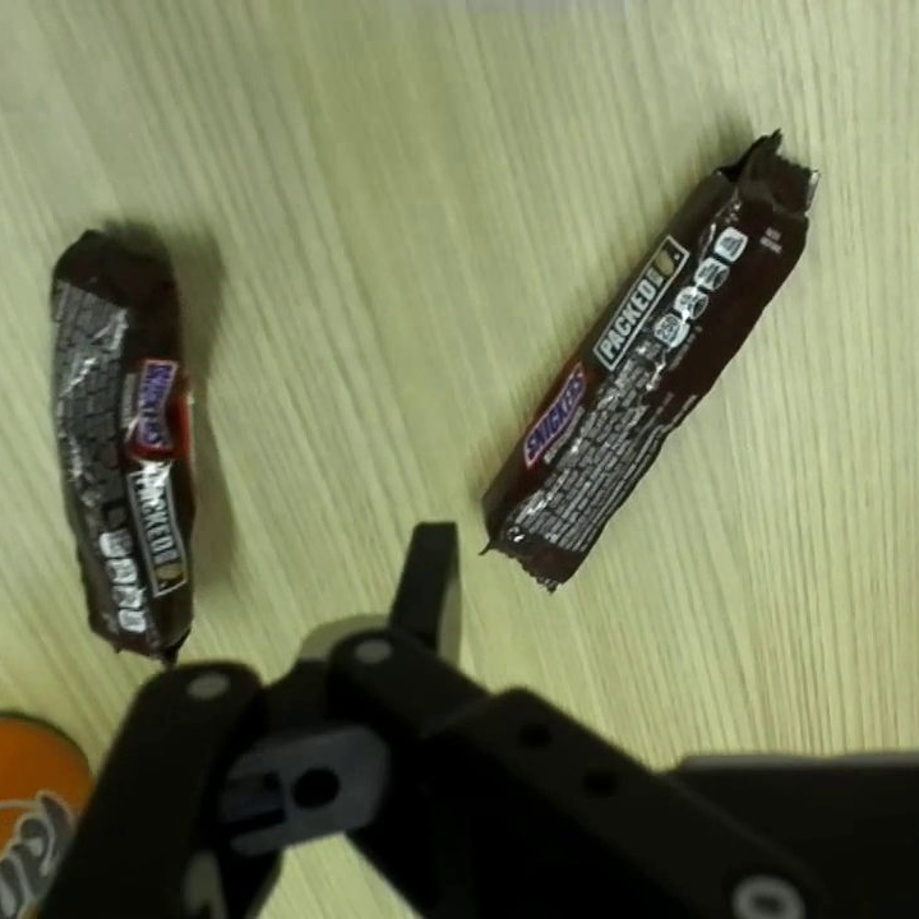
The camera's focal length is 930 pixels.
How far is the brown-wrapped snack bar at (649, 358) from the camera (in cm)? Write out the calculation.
Physical size ≈ 13.3 cm
Edge pixels: (506, 554), (793, 163)
Size in pixels = √((793 − 506)² + (554 − 163)²) = 485 px
Depth = focal length × physical size ÷ size in pixels = 930 × 13.3 ÷ 485 = 25.5 cm
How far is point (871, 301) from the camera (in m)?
0.27
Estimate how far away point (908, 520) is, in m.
0.30
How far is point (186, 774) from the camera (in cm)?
9.1
